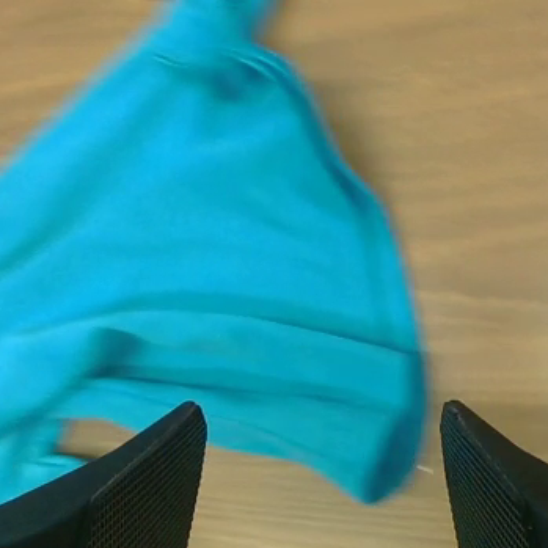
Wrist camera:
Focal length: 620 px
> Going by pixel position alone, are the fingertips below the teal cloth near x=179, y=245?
Yes.
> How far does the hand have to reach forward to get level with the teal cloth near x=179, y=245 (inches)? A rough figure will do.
7 in.
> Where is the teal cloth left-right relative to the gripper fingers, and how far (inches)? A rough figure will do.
Left 3 in.
